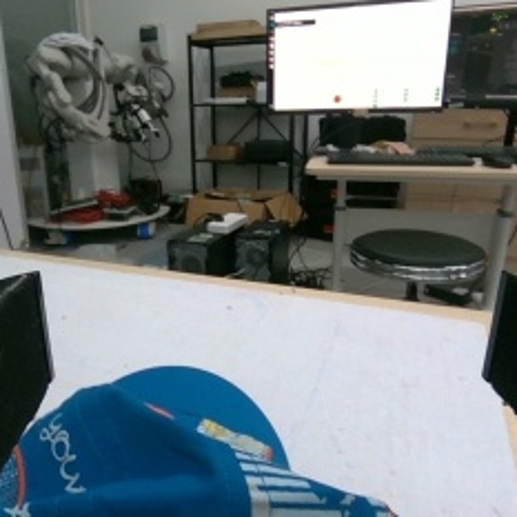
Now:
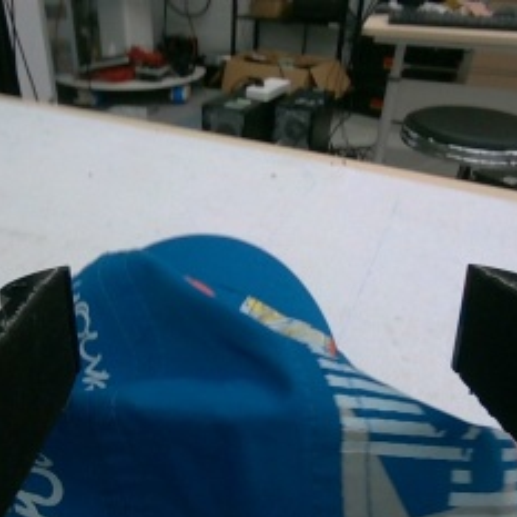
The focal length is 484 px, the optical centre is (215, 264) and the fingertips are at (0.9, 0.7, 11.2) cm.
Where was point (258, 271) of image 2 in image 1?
[214, 396]
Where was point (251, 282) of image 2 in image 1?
[207, 406]
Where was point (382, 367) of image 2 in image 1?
[329, 474]
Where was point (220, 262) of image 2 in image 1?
[180, 390]
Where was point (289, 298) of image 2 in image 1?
[241, 417]
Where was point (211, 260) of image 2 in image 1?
[173, 388]
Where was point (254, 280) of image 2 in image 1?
[210, 404]
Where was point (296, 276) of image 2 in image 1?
[250, 397]
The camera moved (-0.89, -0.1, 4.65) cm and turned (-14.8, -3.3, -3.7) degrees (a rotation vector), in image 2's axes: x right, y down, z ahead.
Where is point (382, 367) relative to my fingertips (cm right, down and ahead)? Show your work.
Same point in image 1: (329, 474)
Lens distortion: small
Without the rotation = (329, 474) rotated by (14.8, 3.3, 3.7) degrees = (340, 347)
Disparity in x = 340 - 382 = -42 px
Pixels from centre = 340 - 215 = 125 px
Depth = (focal length · move right - pixels from centre · move ahead) / disparity = (484 · (-0.89) - 125 · 4.65) / (-42) = (-430.76 - 581.25) / (-42) = -1012.01 / (-42) = 24.1 cm
Right of the camera = (x - centre x) · depth / focal length = (382 - 215) · 24.1 / 484 = 8.3 cm
Down from the camera = (y - centre y) · depth / focal length = (367 - 264) · 24.1 / 484 = 5.1 cm
From the fingertips = (right, down, depth) - fingertips = (8.3, 5.1, 24.1) - (0.9, 0.7, 11.2) = (7.4, 4.4, 12.9) cm
Would closing now pinch that exact spot? no
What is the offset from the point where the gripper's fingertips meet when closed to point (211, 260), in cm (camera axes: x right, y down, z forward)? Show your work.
Same point in image 1: (173, 388)
Lens distortion: small
Without the rotation = (173, 388) rotated by (14.8, 3.3, 3.7) degrees = (198, 258)
Disparity in x = 198 - 211 = -13 px
Pixels from centre = 198 - 215 = -17 px
Depth = (focal length · move right - pixels from centre · move ahead) / disparity = (484 · (-0.89) - (-17) · 4.65) / (-13) = (-430.76 - (-79.05)) / (-13) = -351.71 / (-13) = 27.1 cm
Right of the camera = (x - centre x) · depth / focal length = (211 - 215) · 27.1 / 484 = -0.2 cm
Down from the camera = (y - centre y) · depth / focal length = (260 - 264) · 27.1 / 484 = -0.2 cm
From the fingertips = (right, down, depth) - fingertips = (-0.2, -0.2, 27.1) - (0.9, 0.7, 11.2) = (-1.1, -0.9, 15.9) cm
Would closing now pinch that exact spot? no
